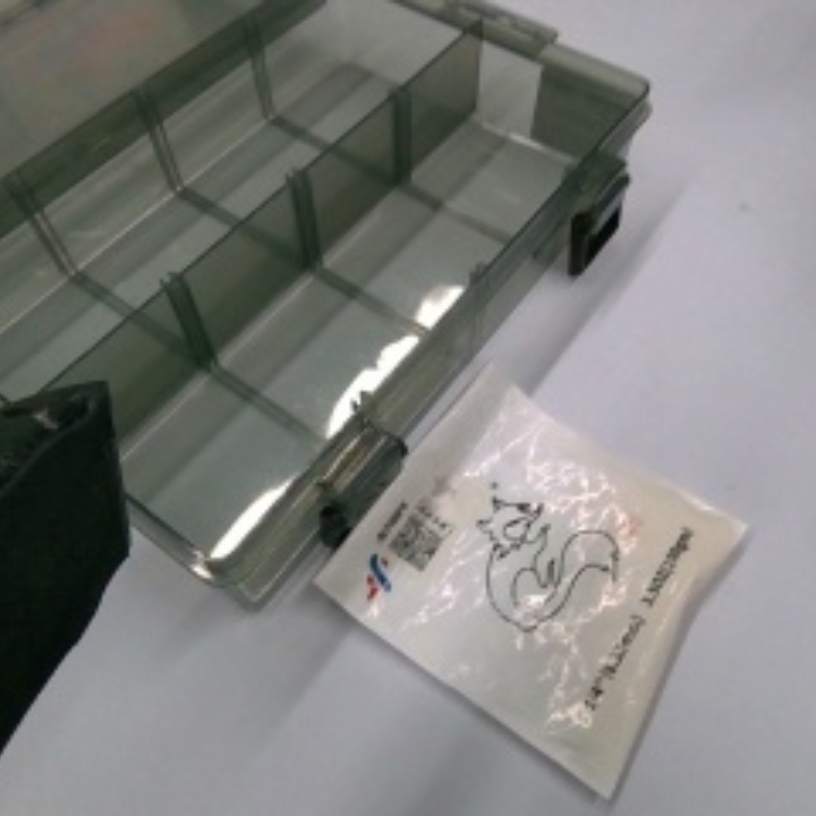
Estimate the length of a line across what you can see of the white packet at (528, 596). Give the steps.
Real size ≈ 7.5 cm
Edge pixels: (459, 693), (623, 463)
Apparent size = √((623 - 459)² + (693 - 463)²) = 282 px
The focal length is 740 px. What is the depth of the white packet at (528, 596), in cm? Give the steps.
Depth = focal length · real size / apparent size = 740 · 7.5 / 282 = 19.7 cm
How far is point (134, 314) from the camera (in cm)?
18.1
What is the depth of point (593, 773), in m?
0.164
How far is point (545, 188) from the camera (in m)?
0.264
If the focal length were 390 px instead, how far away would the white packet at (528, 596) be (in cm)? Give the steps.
Depth = focal length · real size / apparent size = 390 · 7.5 / 282 = 10.4 cm
